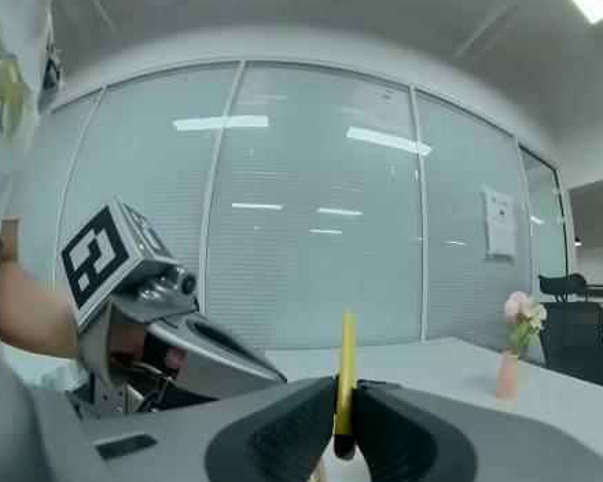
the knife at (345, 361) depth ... 11.2 cm
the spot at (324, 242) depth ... 100.7 cm
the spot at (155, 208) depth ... 103.0 cm
